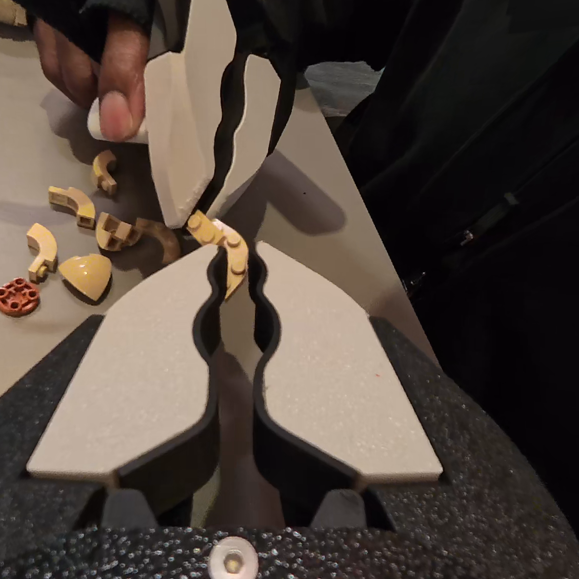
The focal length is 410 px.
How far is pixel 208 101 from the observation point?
0.141 meters

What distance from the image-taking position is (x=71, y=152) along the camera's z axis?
8.32 inches

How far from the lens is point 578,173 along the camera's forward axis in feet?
0.691

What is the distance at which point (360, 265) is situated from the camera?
25.6 cm

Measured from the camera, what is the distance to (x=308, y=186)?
11.00 inches

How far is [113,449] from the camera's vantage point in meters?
0.063

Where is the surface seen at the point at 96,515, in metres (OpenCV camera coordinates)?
(-0.028, 0.033, 0.058)

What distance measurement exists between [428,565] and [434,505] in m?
0.011

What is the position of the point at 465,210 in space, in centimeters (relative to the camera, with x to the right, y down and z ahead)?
(9.9, -4.7, 25.4)

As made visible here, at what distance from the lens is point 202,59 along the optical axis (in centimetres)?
13.8

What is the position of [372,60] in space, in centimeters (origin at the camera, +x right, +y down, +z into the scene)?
(7.5, -21.9, 40.1)

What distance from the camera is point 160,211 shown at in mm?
215

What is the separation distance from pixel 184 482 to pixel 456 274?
223 mm

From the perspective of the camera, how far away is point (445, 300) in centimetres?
26.1
